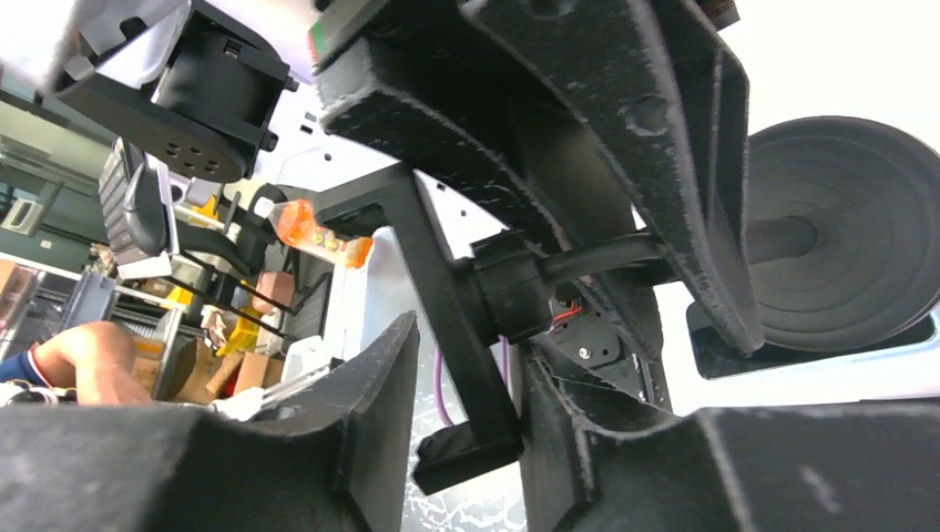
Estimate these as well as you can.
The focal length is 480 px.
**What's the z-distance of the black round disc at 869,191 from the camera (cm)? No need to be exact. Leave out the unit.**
19

